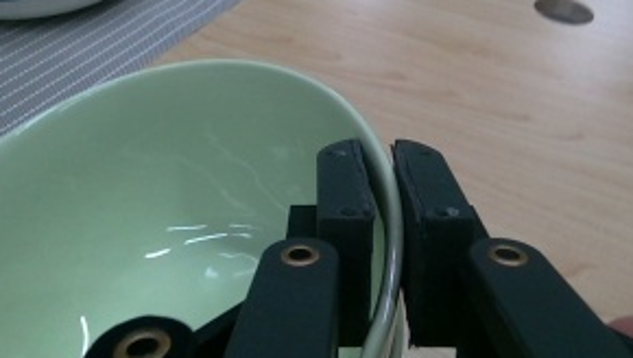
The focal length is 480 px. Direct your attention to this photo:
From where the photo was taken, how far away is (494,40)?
0.354m

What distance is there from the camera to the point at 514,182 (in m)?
0.257

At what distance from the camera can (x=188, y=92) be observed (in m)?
0.164

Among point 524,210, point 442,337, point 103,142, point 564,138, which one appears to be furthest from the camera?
point 564,138

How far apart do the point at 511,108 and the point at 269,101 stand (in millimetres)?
202

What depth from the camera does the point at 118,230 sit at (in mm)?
176

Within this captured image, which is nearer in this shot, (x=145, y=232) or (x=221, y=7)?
(x=145, y=232)

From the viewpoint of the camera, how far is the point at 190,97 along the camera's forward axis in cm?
16.5

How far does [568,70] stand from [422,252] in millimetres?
314

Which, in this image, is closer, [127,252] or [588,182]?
[127,252]

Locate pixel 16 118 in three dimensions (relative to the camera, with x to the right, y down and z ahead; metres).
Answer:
(-0.178, -0.036, 0.287)

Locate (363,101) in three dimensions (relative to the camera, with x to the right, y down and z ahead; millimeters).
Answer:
(30, -50, 302)

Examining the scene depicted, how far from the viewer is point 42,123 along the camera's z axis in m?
0.148

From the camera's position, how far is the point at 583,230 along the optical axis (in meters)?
0.235

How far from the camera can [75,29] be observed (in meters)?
0.354

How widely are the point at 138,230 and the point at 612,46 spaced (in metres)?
0.361

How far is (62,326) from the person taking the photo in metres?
0.160

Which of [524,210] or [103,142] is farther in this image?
[524,210]

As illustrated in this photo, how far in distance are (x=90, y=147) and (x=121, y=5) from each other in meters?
0.262

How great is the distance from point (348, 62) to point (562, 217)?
0.172 m

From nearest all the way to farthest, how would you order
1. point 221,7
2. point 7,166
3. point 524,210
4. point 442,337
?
point 442,337 < point 7,166 < point 524,210 < point 221,7

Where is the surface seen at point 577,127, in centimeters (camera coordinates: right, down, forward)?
(16.3, -3.2, 28.7)

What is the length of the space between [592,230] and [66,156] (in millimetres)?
237
